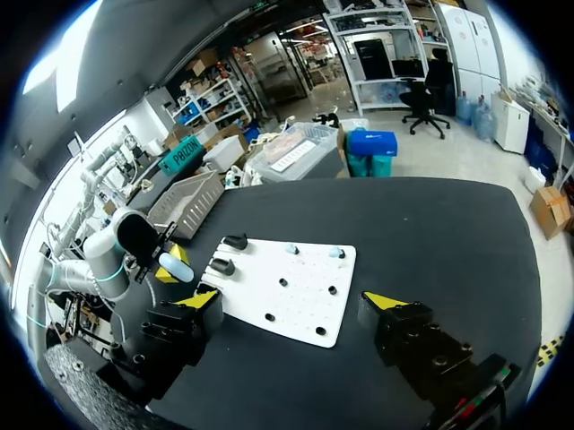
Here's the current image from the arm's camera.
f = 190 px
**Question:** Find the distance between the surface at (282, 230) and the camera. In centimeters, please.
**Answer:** 38.0 centimeters

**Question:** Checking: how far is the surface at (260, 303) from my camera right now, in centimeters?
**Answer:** 28.3 centimeters

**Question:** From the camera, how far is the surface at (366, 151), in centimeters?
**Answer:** 114.0 centimeters

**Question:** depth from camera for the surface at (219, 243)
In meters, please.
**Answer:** 0.434 meters

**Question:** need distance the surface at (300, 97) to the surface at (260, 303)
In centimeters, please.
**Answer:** 574.5 centimeters

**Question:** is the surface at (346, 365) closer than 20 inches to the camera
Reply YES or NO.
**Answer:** YES

